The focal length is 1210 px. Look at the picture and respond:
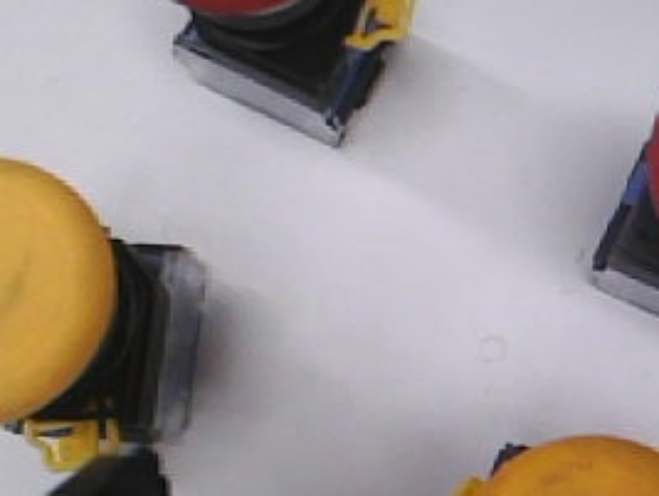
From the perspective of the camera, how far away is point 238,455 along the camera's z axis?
0.240 m

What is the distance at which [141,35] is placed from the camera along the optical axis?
261mm

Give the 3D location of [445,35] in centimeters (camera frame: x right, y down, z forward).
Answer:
(2.4, -4.5, 25.4)

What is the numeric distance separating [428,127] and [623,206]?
0.048 m

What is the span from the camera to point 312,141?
25.2 centimetres

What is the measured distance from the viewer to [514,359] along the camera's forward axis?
9.37 inches

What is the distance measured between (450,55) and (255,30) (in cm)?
5.8

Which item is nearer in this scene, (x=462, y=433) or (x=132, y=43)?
(x=462, y=433)

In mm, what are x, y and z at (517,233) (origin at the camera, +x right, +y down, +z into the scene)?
(38, -3, 243)

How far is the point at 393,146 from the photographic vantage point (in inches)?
9.84

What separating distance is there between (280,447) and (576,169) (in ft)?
0.267

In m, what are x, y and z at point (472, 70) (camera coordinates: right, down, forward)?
(0.030, -0.037, 0.252)

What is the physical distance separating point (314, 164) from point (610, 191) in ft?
0.200

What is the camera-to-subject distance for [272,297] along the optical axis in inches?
9.69

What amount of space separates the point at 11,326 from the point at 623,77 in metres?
0.136

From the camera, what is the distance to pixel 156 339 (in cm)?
21.6

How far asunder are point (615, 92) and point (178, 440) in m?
0.112

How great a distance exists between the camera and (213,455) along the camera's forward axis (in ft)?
0.789

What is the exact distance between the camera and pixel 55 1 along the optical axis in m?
0.265
